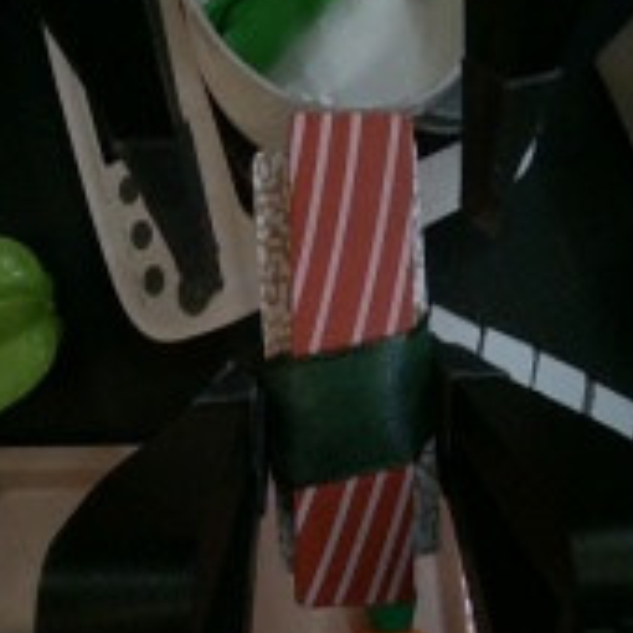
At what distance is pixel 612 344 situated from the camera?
0.274 metres

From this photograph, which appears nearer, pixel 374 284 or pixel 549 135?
pixel 374 284

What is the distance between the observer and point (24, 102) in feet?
0.839

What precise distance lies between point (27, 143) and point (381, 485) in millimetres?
211

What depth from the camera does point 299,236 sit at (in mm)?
112

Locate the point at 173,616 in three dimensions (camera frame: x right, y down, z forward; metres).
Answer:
(-0.017, 0.027, 0.071)

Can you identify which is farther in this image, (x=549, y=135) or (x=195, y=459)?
(x=549, y=135)

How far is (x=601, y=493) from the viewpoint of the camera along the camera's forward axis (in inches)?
3.09

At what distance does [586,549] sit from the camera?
0.238ft

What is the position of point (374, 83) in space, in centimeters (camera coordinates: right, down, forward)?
(2.5, -7.4, 24.8)

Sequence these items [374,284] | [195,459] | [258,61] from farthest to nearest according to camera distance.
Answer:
[258,61] > [374,284] > [195,459]

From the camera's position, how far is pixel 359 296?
0.374 feet

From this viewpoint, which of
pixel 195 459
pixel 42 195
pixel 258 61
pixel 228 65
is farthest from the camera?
pixel 42 195

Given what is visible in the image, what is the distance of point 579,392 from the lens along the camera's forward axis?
231mm

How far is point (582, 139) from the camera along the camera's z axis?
0.290 meters

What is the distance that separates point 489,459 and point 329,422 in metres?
0.031

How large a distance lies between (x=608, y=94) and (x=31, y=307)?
11.02 inches

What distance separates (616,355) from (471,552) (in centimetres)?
19.5

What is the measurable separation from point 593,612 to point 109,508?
64 mm

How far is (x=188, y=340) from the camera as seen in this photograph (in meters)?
0.249

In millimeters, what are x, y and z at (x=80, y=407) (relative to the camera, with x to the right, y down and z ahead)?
(-96, 28, 239)

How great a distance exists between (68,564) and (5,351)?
158 millimetres

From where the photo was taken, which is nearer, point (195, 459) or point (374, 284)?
point (195, 459)
